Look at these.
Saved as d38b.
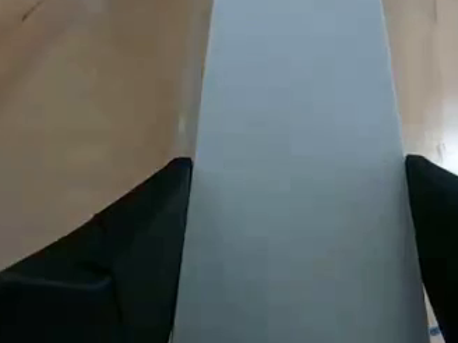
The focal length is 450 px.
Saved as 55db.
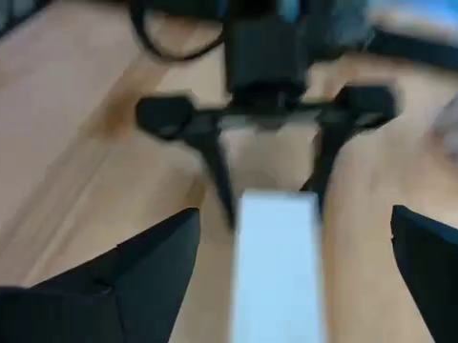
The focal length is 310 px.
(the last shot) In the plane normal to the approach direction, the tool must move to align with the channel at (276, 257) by 0.010 m to the left and 0.059 m down.
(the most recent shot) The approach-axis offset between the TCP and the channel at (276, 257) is 0.062 m.
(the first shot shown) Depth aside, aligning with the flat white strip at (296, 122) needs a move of 0.004 m to the left and 0.017 m up.
